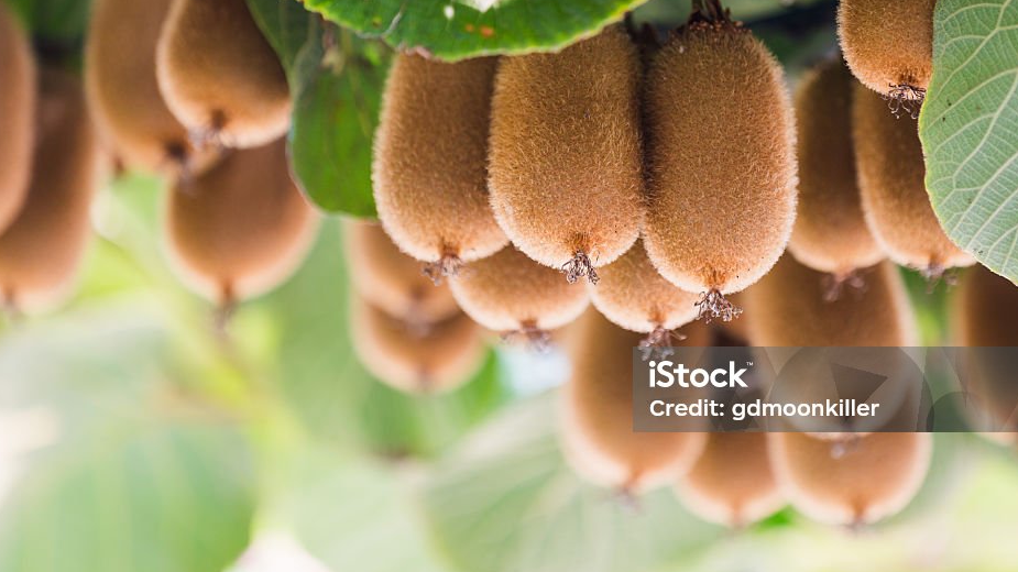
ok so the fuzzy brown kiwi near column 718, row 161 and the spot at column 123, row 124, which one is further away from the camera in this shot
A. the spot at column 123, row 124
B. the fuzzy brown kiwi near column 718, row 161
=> A
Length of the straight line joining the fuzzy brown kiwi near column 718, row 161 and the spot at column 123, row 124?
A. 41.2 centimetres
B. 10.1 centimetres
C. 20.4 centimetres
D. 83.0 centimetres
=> C
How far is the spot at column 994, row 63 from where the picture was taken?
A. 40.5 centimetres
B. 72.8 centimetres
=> A
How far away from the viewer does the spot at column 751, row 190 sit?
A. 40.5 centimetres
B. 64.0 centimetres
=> A
